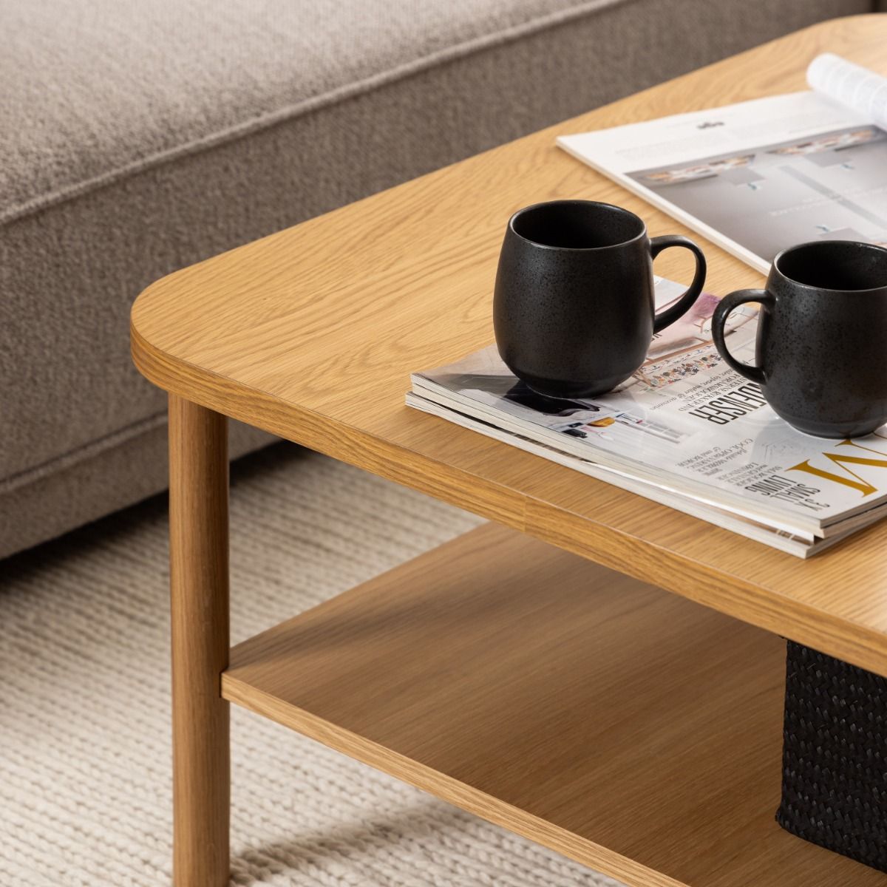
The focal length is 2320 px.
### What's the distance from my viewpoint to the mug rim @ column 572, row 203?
1.37 meters

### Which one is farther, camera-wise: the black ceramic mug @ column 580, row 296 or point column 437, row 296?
point column 437, row 296

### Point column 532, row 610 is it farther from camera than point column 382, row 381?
yes

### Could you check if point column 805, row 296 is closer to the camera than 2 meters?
yes

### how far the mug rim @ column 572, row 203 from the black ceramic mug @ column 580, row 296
0.09 meters

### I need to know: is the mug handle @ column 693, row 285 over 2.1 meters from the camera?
no

